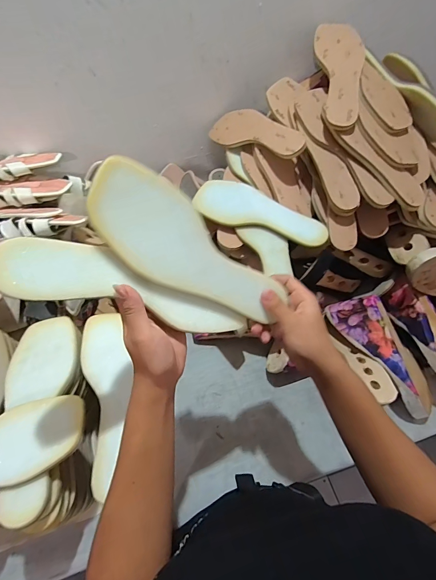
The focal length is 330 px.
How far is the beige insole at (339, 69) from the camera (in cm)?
57.2
